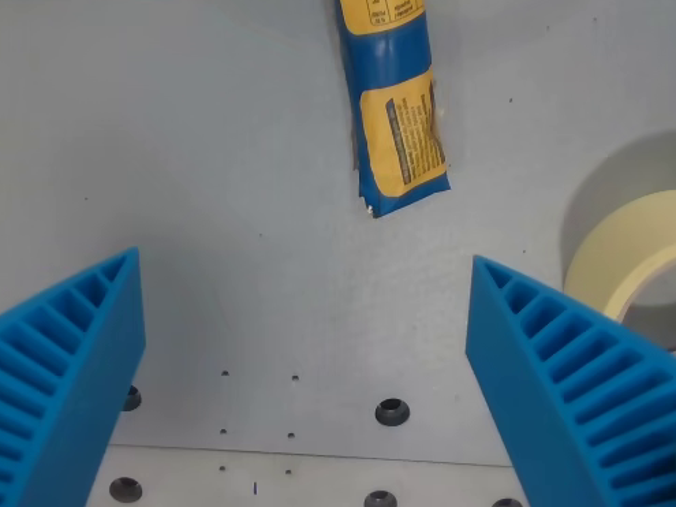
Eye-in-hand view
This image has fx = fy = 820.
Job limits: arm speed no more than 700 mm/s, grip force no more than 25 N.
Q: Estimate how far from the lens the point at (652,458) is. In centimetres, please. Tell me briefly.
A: Close to 10.0 centimeters.
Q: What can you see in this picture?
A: A blue and yellow packet, a cream-coloured ring like a roll of tape, and two blue gripper fingers over a grey surface with holes in it.
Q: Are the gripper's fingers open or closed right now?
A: The fingers are open, with a wide gap between them.
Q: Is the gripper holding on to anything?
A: No, nothing
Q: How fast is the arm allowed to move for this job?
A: The arm may move at up to 700 mm/s.
